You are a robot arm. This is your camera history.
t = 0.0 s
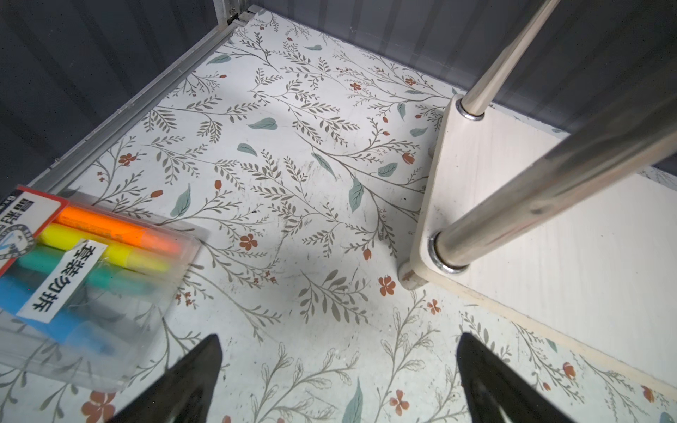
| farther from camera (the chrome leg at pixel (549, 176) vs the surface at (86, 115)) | The surface at (86, 115) |
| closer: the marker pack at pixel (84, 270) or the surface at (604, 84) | The marker pack at pixel (84, 270) |
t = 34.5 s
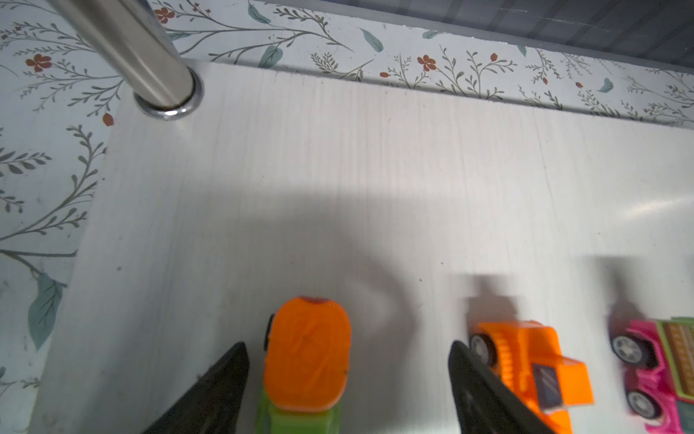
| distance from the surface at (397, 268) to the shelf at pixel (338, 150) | 6 centimetres |
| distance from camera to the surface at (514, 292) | 12 centimetres |
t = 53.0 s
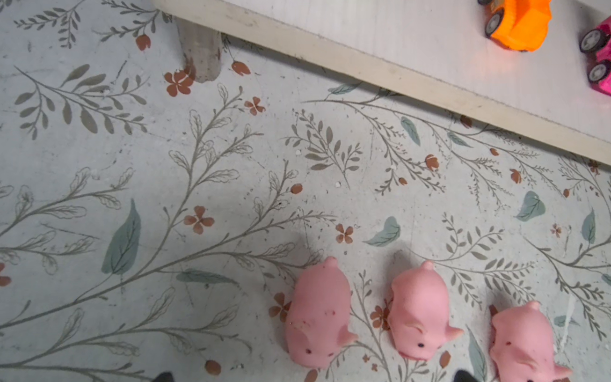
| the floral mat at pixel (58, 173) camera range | 16 centimetres |
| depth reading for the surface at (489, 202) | 23 centimetres |
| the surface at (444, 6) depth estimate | 18 centimetres |
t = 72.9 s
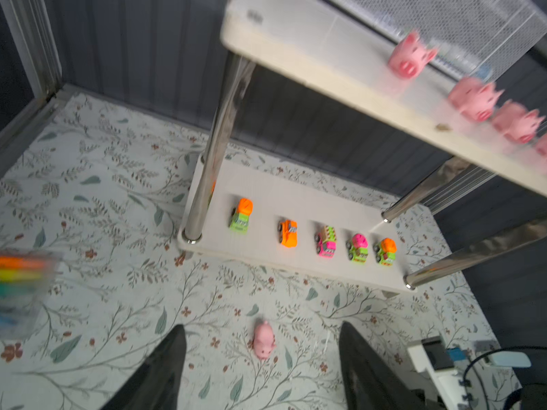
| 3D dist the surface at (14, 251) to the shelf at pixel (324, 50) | 45 centimetres |
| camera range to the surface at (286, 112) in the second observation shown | 13 centimetres |
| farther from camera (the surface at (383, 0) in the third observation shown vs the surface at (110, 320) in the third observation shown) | The surface at (383, 0) in the third observation shown |
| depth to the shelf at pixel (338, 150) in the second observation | 13 centimetres |
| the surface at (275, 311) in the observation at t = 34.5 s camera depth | 10 centimetres |
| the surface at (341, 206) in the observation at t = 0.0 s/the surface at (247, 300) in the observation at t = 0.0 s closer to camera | The surface at (247, 300) in the observation at t = 0.0 s |
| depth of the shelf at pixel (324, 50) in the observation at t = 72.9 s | 18 centimetres |
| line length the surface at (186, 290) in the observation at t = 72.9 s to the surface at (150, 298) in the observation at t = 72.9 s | 5 centimetres |
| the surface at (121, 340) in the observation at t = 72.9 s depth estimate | 30 centimetres |
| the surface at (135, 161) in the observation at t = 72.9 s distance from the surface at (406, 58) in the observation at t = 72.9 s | 47 centimetres |
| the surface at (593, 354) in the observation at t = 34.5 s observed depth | 12 centimetres |
